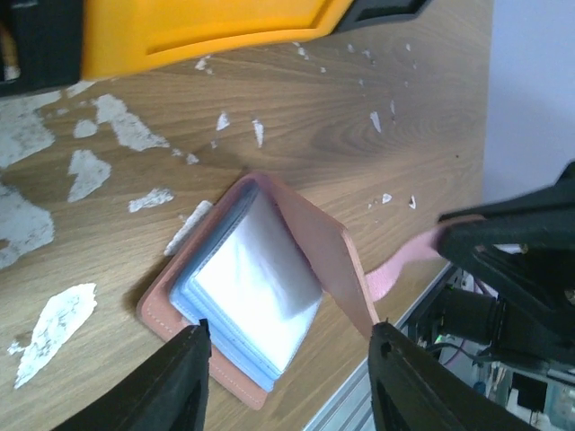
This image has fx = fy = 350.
In camera coordinates, the surface at [80, 132] has a depth of 12.0 centimeters.
Between the surface at [39, 316] and the surface at [504, 316], the nearer to the camera turns out to be the surface at [39, 316].
Between the surface at [499, 352] and the surface at [207, 252], the lens is nearest to the surface at [207, 252].
From the look of it, the surface at [241, 269] is 16.6 centimeters from the camera.
Taking depth into account, the surface at [504, 316] and the surface at [39, 316] are 44.5 centimeters apart.
From the lens, the surface at [368, 325] is about 15.6 centimeters away.
